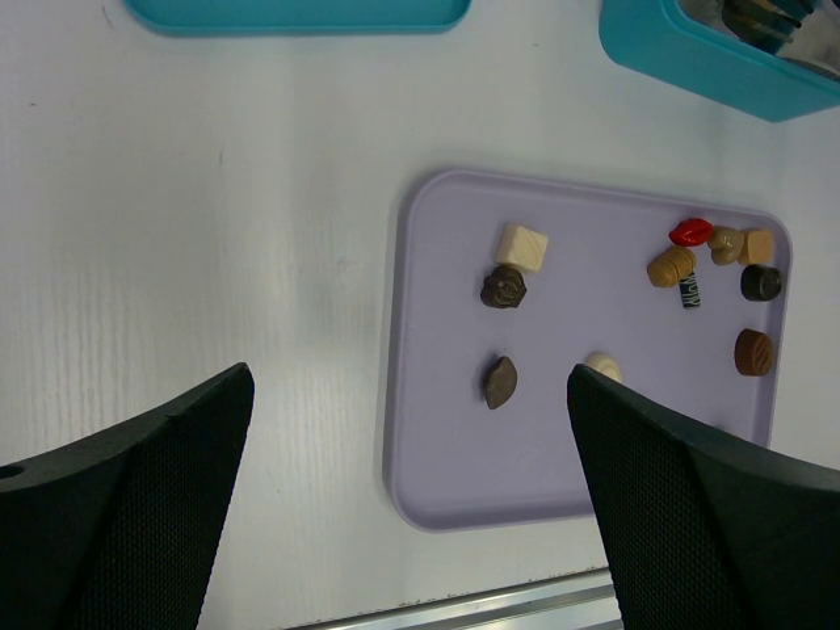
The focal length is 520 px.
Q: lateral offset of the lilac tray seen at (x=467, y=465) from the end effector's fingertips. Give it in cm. 3 cm right
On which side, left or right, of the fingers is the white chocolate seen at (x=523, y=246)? right
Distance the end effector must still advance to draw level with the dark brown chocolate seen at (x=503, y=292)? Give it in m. 0.13 m
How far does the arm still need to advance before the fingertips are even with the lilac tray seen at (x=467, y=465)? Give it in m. 0.06 m
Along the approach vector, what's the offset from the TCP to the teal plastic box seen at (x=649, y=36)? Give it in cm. 24 cm
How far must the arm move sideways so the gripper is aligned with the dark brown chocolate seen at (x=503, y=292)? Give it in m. 0.05 m right
